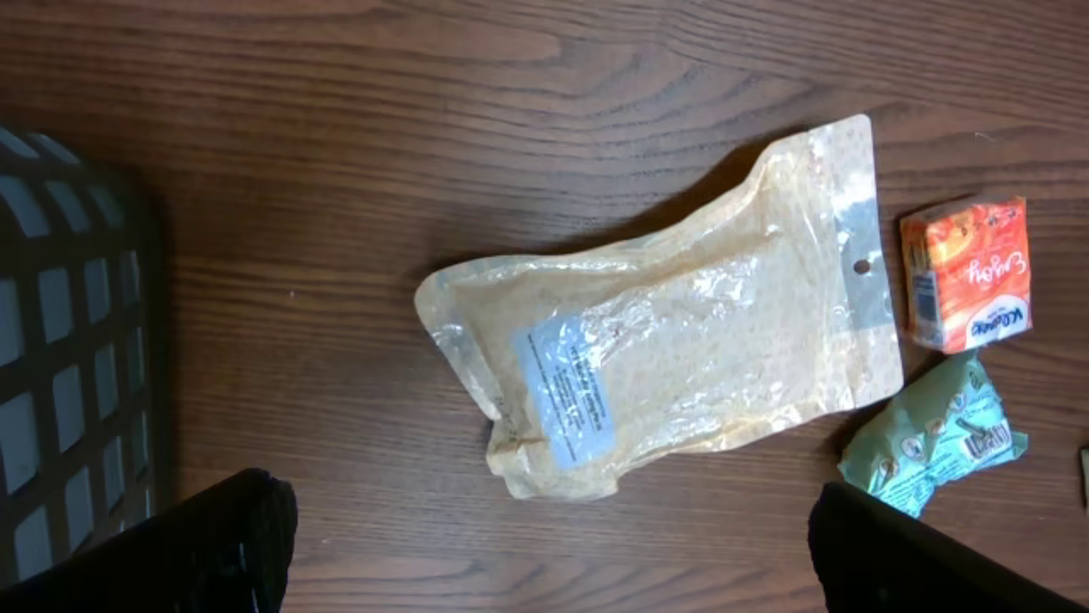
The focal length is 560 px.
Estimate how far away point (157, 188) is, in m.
0.254
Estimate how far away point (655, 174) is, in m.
0.279
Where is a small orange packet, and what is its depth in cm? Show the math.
Position in the image: (965, 235)
Endpoints: (961, 199), (974, 345)
Span in the image = √((974 - 961)² + (345 - 199)²) = 147 px
Actual span ≈ 7.7 cm
Depth = focal length × actual span / span in the image = 560 × 7.7 / 147 = 29.3 cm
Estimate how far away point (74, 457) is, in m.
0.183
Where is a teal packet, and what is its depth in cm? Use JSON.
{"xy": [940, 435], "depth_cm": 29.5}
